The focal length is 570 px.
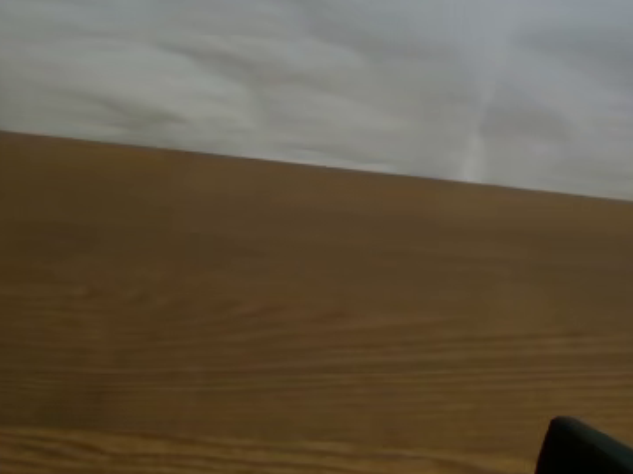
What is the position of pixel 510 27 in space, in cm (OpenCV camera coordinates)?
(19.2, -21.0, 59.3)

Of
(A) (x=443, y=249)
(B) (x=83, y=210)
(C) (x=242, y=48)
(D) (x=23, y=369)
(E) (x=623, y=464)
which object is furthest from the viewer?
(C) (x=242, y=48)

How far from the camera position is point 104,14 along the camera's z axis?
0.533 metres

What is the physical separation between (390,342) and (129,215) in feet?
0.807

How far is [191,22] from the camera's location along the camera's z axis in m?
0.550

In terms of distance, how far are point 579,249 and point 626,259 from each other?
0.145 ft

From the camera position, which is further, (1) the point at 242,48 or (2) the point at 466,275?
(1) the point at 242,48

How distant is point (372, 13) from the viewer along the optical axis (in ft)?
1.869

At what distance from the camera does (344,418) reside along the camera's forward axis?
1.104ft

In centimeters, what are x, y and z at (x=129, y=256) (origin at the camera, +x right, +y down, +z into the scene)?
(-14.6, 1.5, 43.3)

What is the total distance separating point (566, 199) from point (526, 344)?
1.009ft

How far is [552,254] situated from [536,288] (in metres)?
0.072

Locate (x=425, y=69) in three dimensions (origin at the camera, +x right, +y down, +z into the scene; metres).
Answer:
(0.111, -0.173, 0.607)

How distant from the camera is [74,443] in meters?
0.284

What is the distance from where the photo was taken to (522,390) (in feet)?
1.269

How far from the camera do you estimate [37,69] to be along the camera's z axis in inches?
21.63

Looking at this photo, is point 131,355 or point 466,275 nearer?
point 131,355

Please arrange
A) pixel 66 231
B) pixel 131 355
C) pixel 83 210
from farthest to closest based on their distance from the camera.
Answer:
pixel 83 210
pixel 66 231
pixel 131 355

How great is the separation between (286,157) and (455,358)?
320 millimetres

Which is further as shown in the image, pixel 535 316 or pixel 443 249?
pixel 443 249

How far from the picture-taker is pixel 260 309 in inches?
16.09

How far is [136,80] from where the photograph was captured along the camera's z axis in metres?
0.571

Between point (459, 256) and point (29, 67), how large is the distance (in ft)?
1.496
